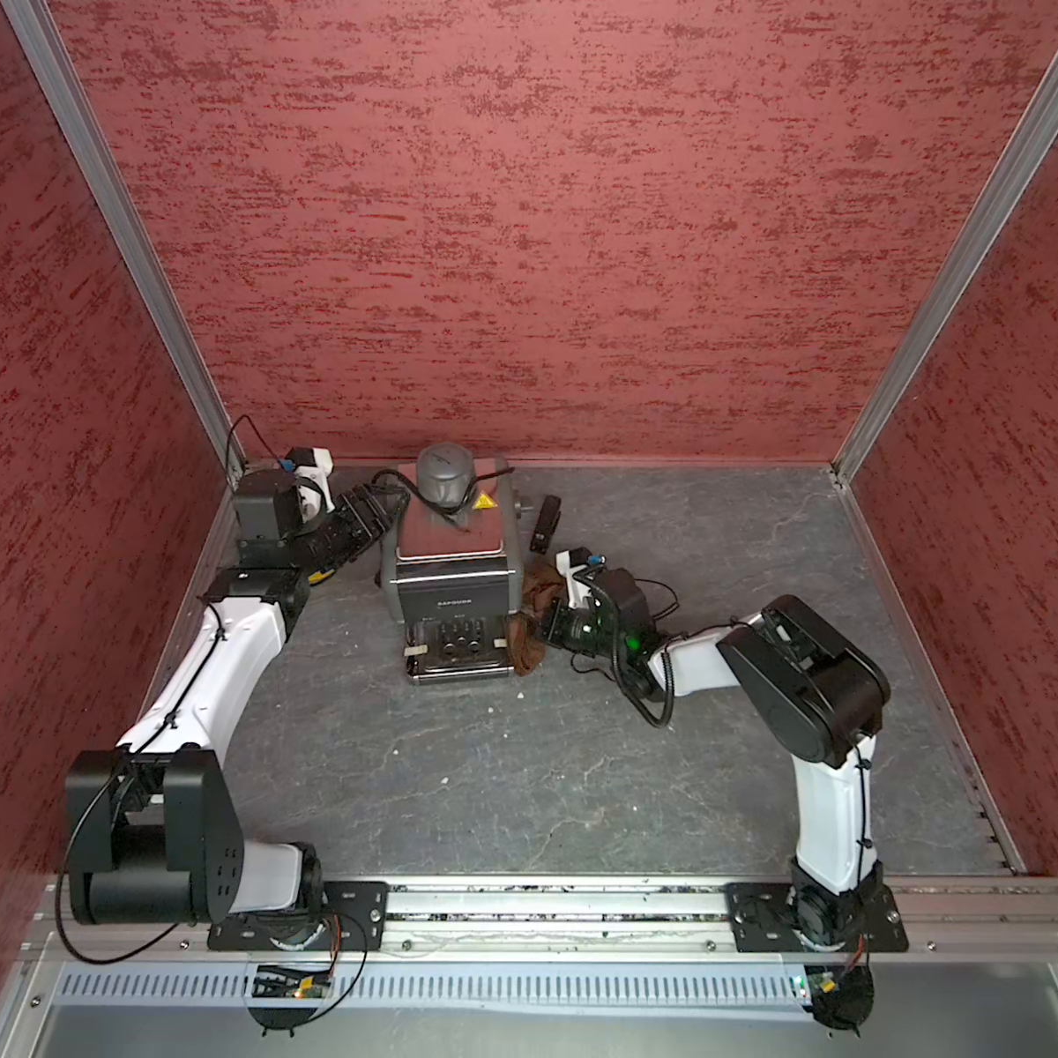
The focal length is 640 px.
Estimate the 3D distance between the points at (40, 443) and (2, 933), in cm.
55.3
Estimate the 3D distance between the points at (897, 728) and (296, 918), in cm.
82.4
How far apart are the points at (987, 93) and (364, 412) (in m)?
0.998
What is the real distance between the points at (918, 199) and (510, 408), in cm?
67.3
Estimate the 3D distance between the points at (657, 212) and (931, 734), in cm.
83.2
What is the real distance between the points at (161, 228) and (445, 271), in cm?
40.8
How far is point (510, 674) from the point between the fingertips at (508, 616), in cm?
8.5
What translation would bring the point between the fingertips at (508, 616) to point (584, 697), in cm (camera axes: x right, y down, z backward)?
11.1, 11.6, 2.2
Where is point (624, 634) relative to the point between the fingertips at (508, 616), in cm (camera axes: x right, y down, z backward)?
14.6, -0.2, 16.6
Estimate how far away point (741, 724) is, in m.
0.912
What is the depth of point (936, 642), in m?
1.019
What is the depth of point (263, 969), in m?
0.728
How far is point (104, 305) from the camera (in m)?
0.880
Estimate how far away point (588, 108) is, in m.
0.787
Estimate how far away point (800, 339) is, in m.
1.054
